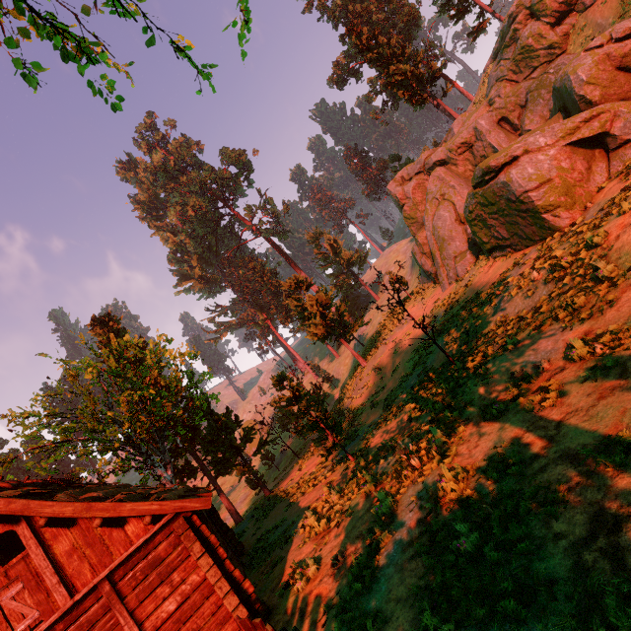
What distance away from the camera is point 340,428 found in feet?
49.6

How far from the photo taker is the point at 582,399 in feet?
21.1

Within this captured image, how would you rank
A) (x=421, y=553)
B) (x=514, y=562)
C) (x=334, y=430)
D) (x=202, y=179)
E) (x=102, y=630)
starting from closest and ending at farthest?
(x=514, y=562) → (x=421, y=553) → (x=102, y=630) → (x=334, y=430) → (x=202, y=179)

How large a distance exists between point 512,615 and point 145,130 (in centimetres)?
8273

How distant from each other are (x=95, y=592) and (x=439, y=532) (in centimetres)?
827

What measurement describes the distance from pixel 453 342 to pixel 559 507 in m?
11.8

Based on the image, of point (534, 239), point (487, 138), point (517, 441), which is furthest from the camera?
point (487, 138)

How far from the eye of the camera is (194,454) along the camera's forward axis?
29047 mm

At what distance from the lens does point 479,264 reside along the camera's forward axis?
21.2m

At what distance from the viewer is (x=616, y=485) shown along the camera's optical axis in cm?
438

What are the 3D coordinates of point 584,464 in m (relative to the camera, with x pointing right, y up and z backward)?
(4.31, -2.39, -5.06)

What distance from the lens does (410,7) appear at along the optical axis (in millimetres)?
42281

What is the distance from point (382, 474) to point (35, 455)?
85.1m

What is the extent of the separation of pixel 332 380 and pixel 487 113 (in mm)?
35038

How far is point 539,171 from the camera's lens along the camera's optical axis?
1488cm

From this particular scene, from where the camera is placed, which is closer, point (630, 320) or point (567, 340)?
point (630, 320)

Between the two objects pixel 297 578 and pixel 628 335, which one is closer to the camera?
pixel 628 335

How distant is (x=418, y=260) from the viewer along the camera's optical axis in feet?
105

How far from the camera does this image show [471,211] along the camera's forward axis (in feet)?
64.6

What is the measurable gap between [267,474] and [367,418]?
24.7 metres

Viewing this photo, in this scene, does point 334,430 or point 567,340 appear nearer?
point 567,340

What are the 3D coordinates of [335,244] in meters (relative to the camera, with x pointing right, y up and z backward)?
(3.23, 11.43, -50.47)

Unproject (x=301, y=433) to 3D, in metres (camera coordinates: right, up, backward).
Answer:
(-0.94, -7.76, -20.78)
